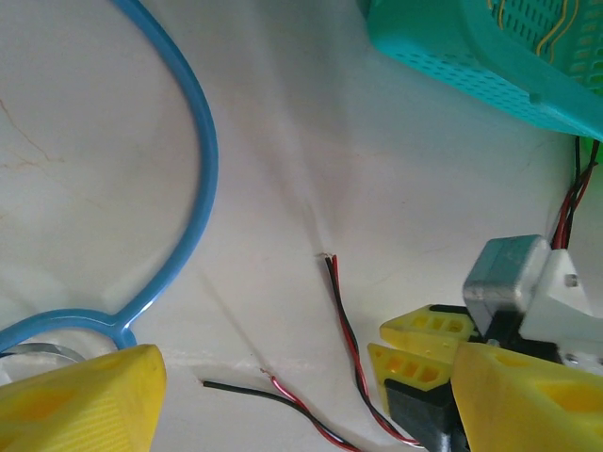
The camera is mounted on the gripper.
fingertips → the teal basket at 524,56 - 14 cm
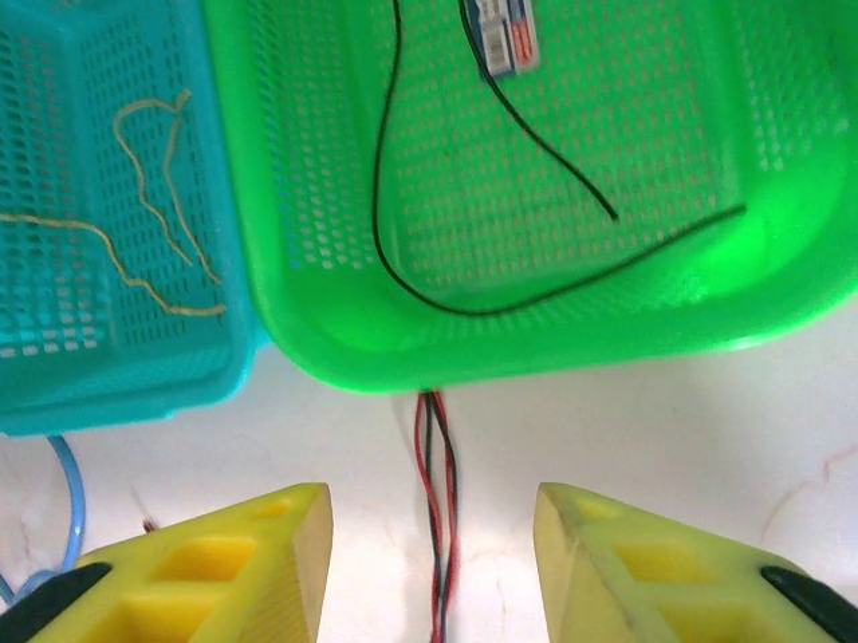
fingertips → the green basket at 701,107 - 26 cm
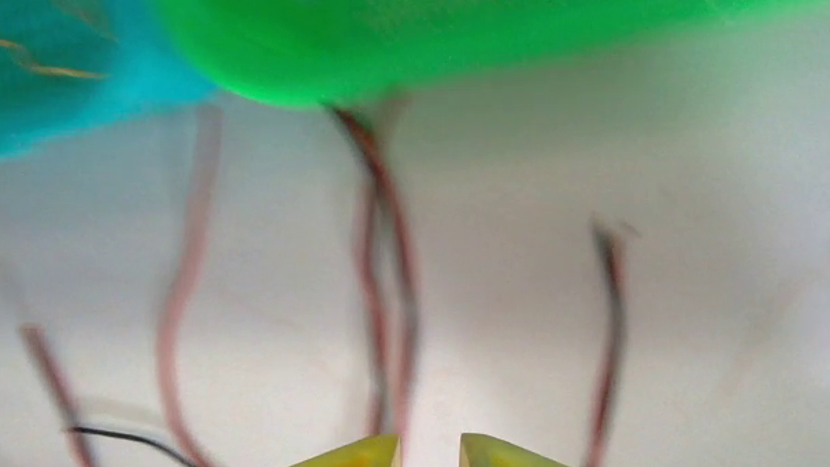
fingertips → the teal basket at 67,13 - 36 cm
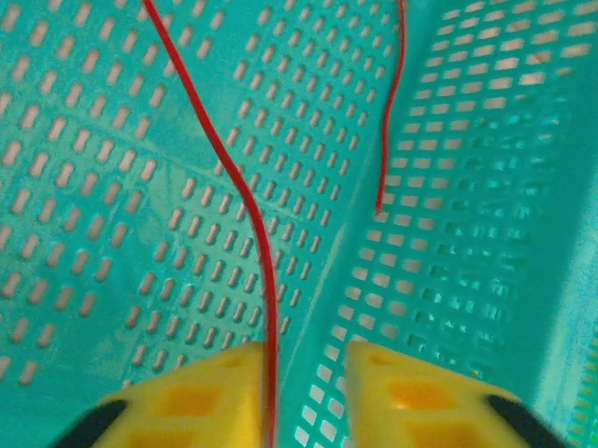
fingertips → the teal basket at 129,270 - 10 cm
